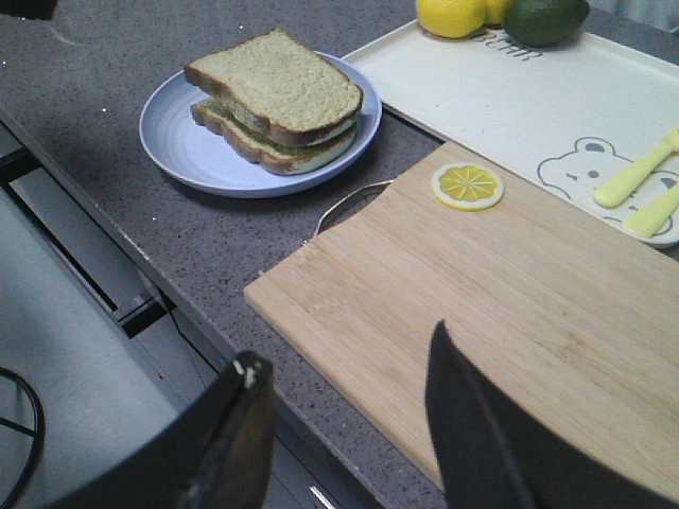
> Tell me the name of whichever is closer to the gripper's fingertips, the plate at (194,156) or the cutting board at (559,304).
cutting board
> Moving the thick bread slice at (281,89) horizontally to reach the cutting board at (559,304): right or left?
right
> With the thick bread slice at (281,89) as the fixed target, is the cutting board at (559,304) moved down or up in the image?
up
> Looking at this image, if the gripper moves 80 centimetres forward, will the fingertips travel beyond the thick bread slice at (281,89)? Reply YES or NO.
YES.
